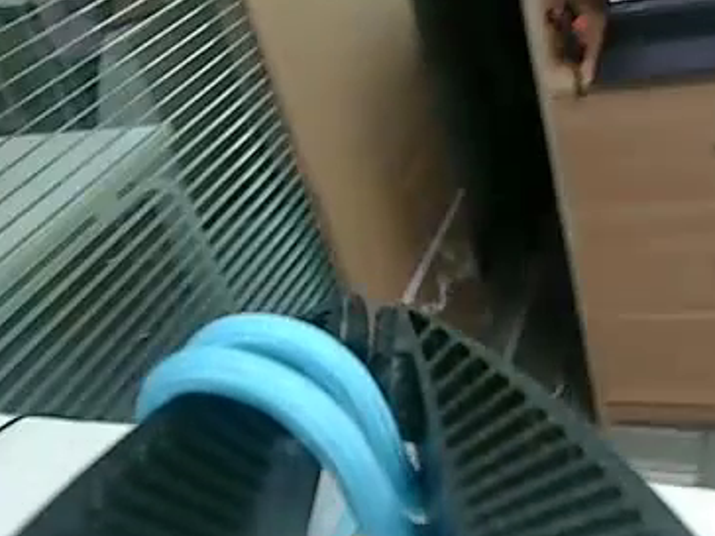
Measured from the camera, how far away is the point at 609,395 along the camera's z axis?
4.672 ft

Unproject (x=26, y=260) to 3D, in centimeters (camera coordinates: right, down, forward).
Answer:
(-30.3, -0.8, 83.3)

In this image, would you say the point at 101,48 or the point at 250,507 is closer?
the point at 250,507

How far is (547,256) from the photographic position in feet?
6.064

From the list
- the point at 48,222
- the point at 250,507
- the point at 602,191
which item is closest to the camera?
the point at 250,507

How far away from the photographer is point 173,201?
988 mm

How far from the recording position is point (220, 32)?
1.028 m

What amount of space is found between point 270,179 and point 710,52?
1.900 feet

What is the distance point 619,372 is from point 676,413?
0.114m

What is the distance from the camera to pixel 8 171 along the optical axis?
0.819 metres

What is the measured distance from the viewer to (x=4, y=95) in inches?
31.85

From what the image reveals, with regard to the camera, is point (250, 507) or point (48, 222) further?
point (48, 222)

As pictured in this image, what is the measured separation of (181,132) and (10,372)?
1.034 feet

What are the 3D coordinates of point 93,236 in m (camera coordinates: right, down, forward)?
(-0.263, -0.032, 0.899)

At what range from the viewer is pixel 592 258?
1.280 meters

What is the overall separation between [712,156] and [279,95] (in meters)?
0.558

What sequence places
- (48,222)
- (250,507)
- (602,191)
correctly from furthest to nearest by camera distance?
(602,191) → (48,222) → (250,507)

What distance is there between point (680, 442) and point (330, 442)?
140.1cm

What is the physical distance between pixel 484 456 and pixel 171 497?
34 mm

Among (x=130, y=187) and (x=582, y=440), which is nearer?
(x=582, y=440)

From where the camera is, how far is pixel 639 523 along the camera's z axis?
9.0cm

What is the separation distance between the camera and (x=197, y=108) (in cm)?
100.4

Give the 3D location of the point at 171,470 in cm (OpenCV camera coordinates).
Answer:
(-2.0, 2.2, 10.1)
